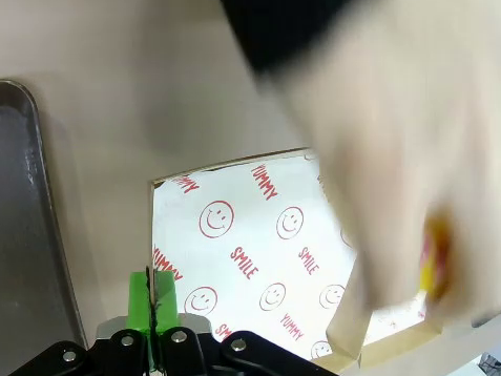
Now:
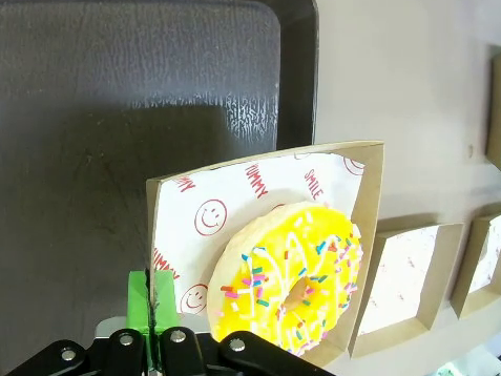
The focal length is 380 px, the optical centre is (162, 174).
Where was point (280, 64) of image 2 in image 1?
[33, 155]
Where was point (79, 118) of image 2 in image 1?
out of view
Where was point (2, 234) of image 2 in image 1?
out of view
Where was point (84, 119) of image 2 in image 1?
out of view
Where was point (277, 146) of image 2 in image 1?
[47, 225]
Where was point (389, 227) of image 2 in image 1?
hidden
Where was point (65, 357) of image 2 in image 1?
on the gripper
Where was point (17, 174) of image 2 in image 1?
out of view
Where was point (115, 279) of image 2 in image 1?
out of view
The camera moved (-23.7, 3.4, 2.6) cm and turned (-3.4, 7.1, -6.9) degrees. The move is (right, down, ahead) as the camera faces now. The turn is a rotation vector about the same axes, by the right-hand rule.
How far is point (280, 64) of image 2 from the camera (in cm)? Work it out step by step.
In image 1: (33, 155)
Lens distortion: too large to triangulate
Estimated depth ≈ 27.4 cm
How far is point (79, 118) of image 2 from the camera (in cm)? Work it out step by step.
In image 1: out of view, so can't triangulate
Estimated depth ≈ 26.0 cm
